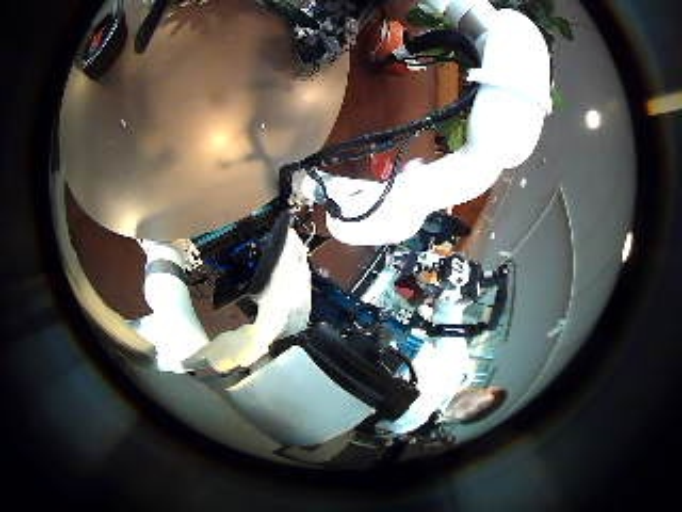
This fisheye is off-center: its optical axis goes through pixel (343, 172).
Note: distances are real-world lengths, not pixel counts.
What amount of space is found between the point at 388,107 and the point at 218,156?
97.52 inches

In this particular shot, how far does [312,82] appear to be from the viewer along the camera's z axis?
0.41m

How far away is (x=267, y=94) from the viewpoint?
32.4 cm

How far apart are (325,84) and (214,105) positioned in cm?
31.1

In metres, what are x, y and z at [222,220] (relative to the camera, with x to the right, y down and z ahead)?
(-0.271, 0.106, 0.298)

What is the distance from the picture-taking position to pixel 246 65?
0.876 feet

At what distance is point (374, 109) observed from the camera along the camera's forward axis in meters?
2.04

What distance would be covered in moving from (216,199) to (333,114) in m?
0.40

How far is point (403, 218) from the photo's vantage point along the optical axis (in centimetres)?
27.3

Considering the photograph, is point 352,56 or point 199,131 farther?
point 352,56

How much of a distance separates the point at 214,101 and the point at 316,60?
9.09 inches

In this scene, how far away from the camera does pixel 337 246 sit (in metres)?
2.10

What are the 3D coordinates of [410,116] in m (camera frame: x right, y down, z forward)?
(1.392, -1.197, 3.130)

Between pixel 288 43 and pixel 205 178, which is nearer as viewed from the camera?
pixel 205 178

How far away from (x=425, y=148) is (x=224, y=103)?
204.06 inches

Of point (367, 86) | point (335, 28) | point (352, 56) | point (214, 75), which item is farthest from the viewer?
point (367, 86)

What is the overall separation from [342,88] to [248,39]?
0.32 metres

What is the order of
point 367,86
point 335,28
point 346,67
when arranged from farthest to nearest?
1. point 367,86
2. point 346,67
3. point 335,28

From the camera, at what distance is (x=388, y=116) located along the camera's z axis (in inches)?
94.46

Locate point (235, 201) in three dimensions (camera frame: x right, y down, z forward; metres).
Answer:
(-0.244, 0.063, 0.317)

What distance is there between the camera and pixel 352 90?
1.65 meters

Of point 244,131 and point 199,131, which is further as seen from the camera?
point 244,131

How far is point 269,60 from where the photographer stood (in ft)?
0.99
